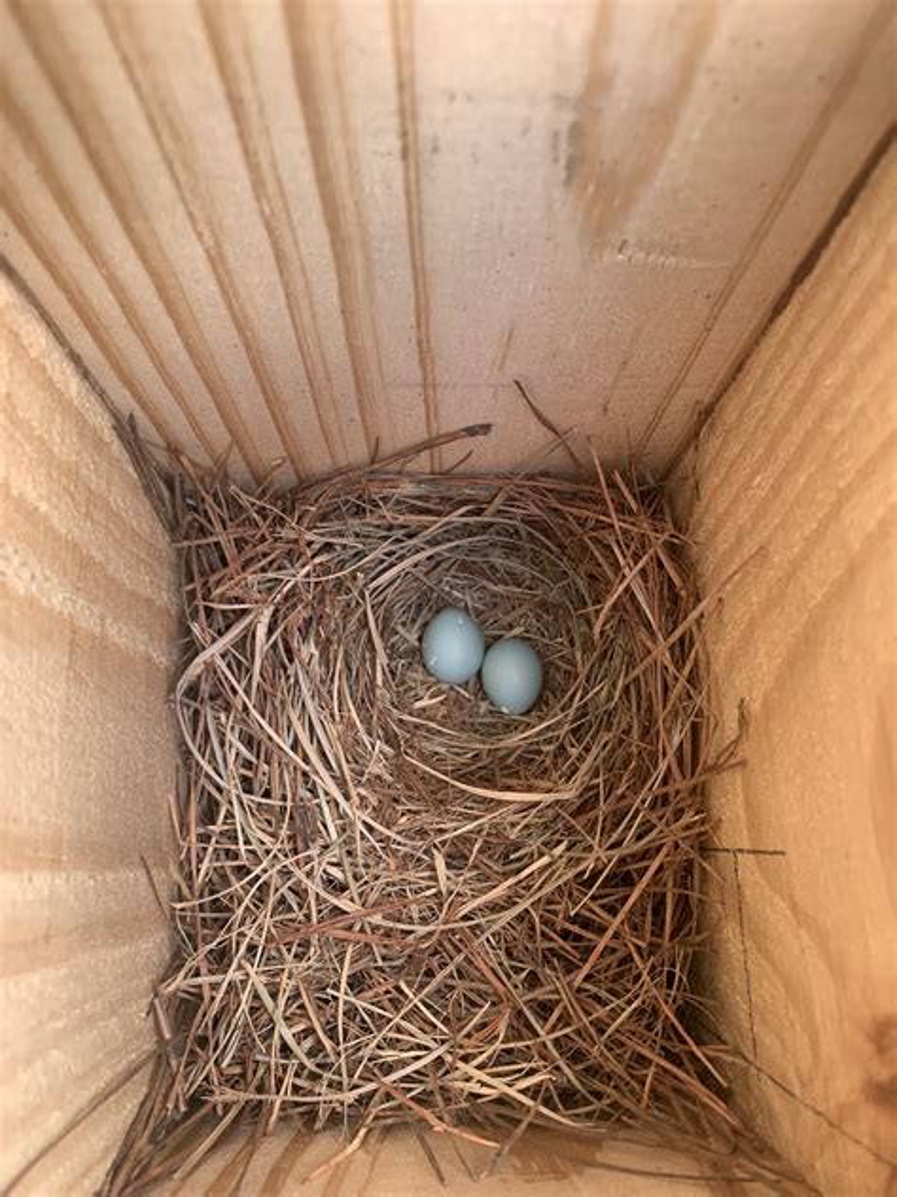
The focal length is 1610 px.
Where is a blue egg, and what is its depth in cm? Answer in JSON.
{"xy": [453, 646], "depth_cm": 41.8}
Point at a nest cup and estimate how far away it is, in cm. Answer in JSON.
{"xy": [432, 819], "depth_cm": 40.0}
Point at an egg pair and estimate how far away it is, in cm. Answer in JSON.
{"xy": [472, 656], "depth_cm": 42.1}
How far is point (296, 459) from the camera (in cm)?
39.6
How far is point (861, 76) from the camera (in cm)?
28.3
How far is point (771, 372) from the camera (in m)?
0.343
